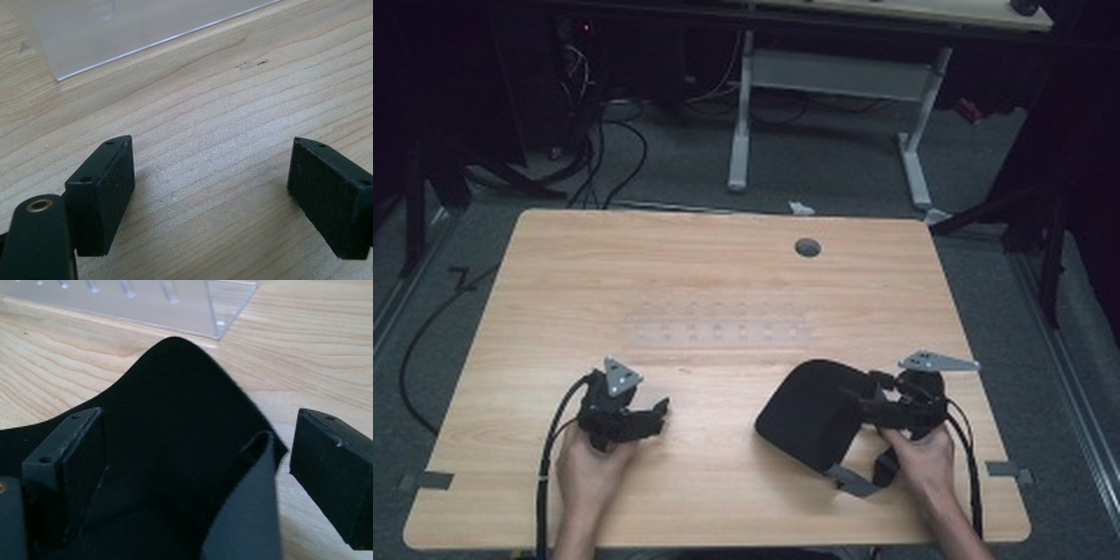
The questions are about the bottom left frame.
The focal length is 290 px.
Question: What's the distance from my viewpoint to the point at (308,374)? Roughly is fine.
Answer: 17 cm

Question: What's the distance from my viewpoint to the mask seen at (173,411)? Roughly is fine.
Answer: 17 cm

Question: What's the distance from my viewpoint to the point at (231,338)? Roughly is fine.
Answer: 20 cm

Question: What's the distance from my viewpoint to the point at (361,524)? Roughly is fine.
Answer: 7 cm

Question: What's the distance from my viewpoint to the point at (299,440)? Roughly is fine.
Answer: 10 cm

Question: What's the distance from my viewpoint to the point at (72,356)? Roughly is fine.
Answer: 23 cm

